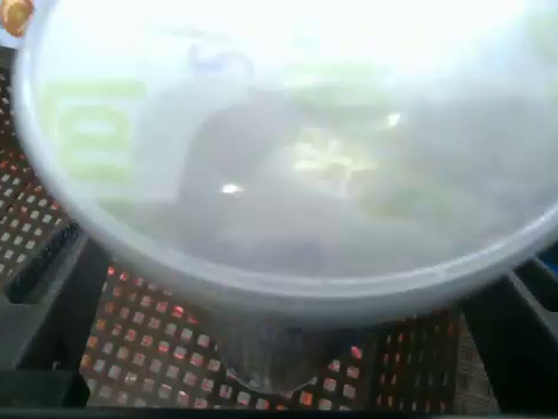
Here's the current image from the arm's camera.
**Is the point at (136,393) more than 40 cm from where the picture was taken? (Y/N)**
N

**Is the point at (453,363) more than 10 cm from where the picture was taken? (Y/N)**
Y

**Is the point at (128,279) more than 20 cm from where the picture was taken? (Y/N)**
Y

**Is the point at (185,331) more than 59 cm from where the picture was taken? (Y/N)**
N

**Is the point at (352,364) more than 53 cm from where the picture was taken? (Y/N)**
N

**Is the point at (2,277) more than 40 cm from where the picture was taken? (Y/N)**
N

